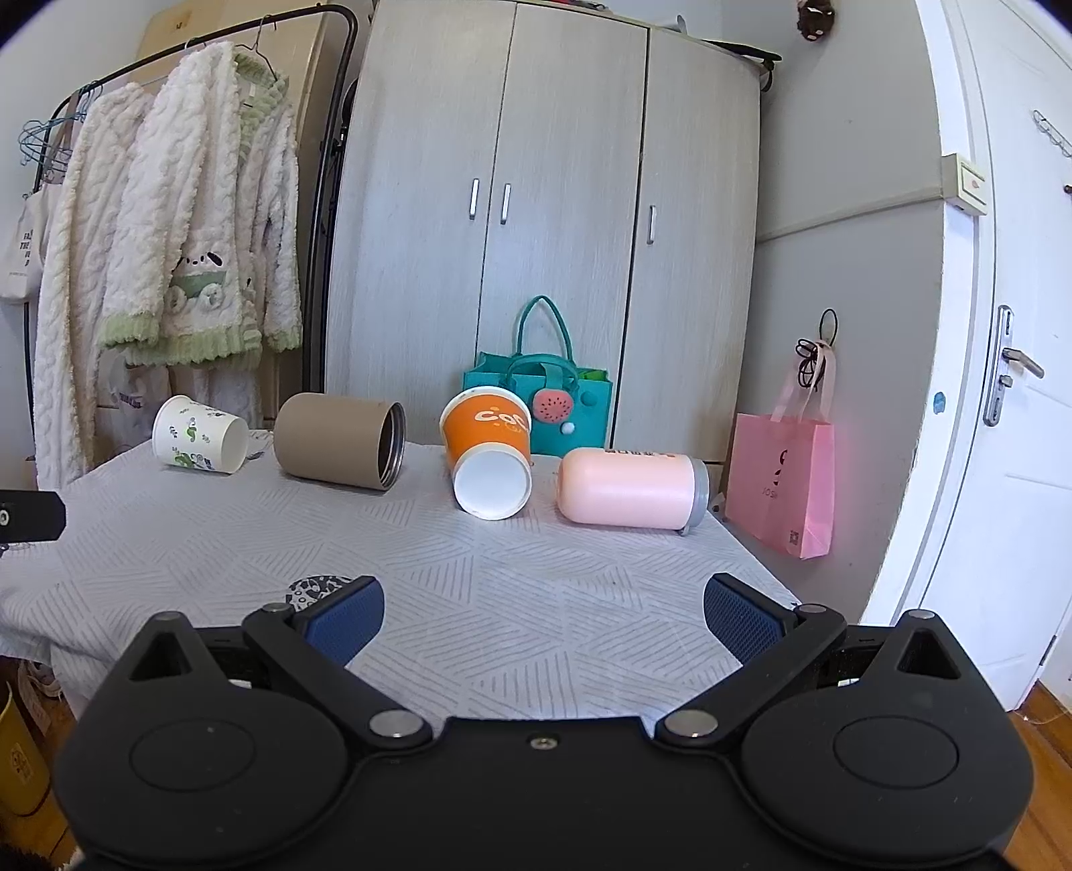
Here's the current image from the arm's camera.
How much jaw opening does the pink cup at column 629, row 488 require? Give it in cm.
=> 5.8 cm
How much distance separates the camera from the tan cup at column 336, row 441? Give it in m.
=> 0.377 m
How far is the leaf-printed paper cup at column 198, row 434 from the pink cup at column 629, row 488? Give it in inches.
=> 14.6 in
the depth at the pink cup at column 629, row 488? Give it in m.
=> 0.371 m
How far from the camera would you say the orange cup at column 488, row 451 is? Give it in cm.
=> 36.0 cm
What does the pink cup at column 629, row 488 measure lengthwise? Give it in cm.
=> 11.9 cm
